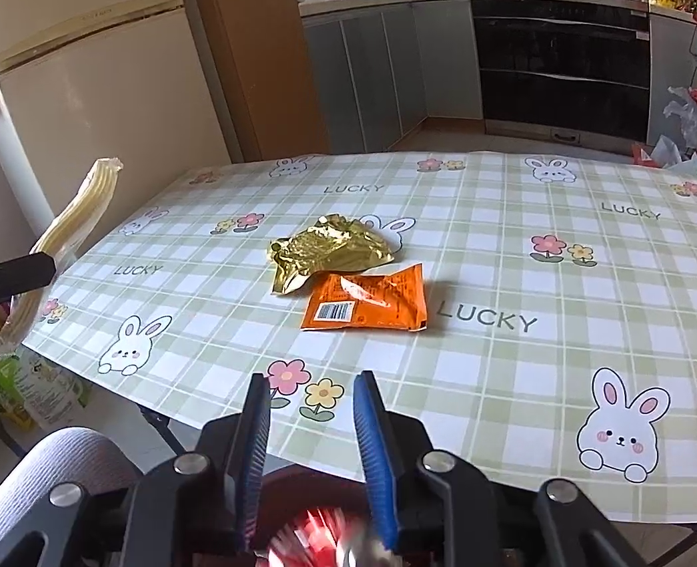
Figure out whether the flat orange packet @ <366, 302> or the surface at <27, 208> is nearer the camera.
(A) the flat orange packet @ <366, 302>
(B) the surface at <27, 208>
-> (A) the flat orange packet @ <366, 302>
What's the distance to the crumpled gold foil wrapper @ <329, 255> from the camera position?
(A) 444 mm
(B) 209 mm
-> (A) 444 mm
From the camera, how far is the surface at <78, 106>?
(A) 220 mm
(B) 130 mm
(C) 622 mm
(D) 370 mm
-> (C) 622 mm
